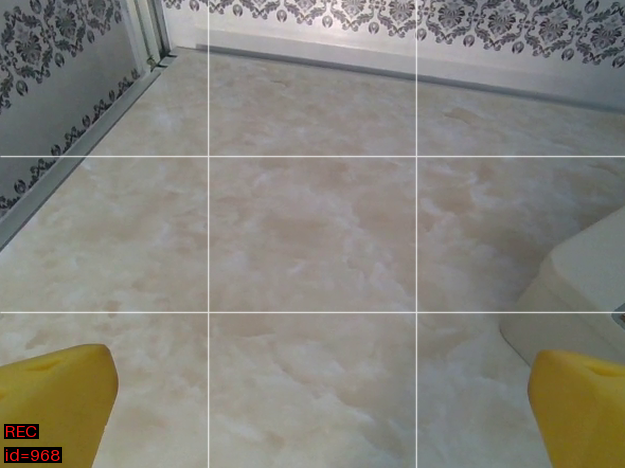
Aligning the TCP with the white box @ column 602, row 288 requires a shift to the right.
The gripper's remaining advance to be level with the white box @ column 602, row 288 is 11.5 cm.
